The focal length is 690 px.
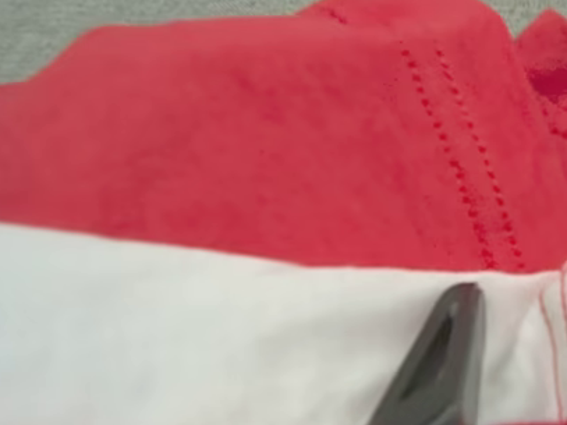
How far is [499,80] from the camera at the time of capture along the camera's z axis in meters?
0.114

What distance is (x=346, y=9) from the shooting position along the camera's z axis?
13.1cm

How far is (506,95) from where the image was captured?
0.114 meters

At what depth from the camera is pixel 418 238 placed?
0.368 feet

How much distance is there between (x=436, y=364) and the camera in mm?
84

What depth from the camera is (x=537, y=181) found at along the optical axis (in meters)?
0.110

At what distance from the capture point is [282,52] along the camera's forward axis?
0.410 feet

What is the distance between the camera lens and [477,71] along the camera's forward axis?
0.115m

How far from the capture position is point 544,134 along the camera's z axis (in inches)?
4.45
